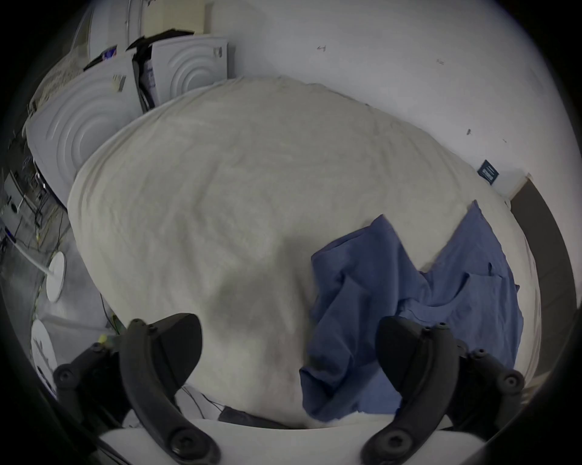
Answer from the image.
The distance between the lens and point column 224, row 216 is 196 mm.
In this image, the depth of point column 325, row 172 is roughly 261 mm.
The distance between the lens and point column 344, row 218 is 216 mm.
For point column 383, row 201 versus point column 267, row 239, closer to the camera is point column 267, row 239.
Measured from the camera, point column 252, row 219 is 198 mm away.
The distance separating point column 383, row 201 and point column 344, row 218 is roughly 86 mm.
